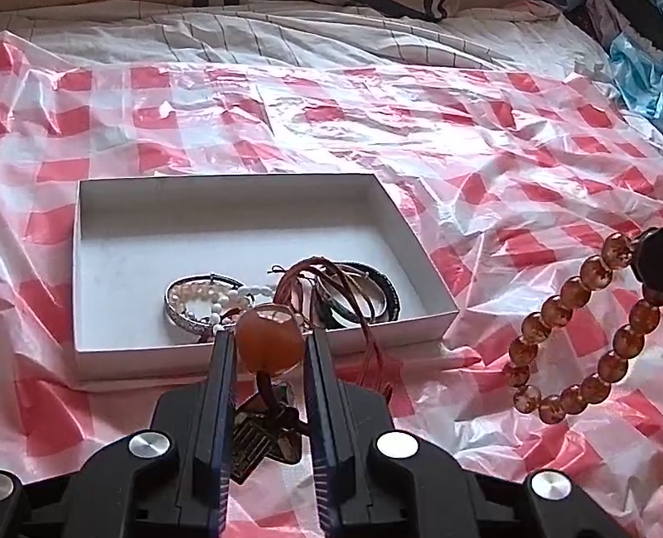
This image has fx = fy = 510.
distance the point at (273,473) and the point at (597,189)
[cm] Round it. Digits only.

58

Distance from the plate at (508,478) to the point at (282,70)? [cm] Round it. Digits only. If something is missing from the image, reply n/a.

n/a

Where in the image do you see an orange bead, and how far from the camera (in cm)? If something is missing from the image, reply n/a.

(268,338), 12 cm

